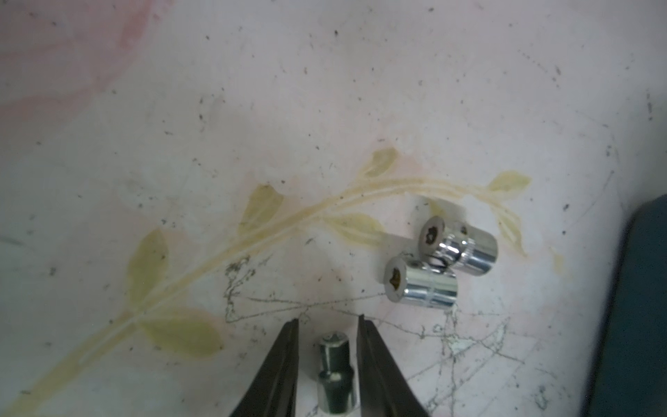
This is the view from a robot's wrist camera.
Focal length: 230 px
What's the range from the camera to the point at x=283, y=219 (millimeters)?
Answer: Approximately 99 mm.
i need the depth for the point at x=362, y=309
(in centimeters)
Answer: It's about 10.6 cm away.
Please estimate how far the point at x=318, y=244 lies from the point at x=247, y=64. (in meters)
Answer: Around 0.076 m.
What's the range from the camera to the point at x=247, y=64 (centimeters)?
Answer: It's about 9.6 cm away.
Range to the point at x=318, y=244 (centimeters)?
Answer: Around 10.2 cm.
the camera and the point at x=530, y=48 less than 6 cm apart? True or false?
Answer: false
